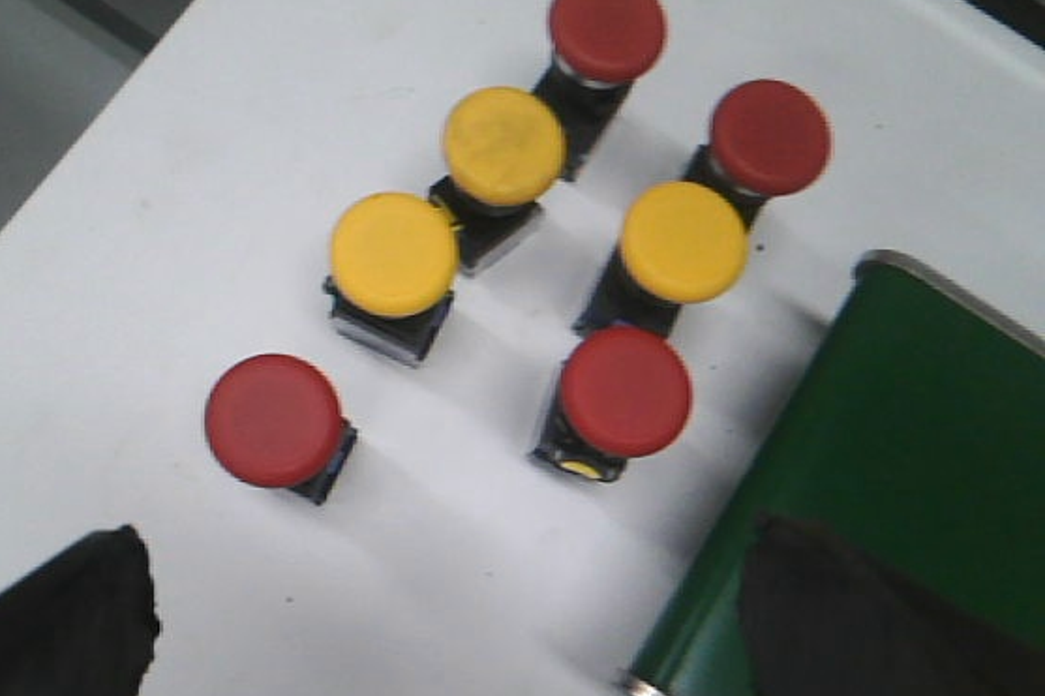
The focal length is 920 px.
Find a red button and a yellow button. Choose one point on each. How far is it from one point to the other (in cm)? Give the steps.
Red button: at (625, 385), depth: about 26.3 cm
Yellow button: at (505, 141), depth: about 27.8 cm
Difference across the image: about 8.1 cm
Depth difference = 27.8 - 26.3 = 1.5 cm
Distance = sqrt(difference across the image^2 + depth difference^2) = sqrt(8.1^2 + 1.5^2) = 8.2 cm
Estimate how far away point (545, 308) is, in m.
0.345
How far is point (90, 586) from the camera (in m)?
0.096
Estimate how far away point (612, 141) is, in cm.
36.2
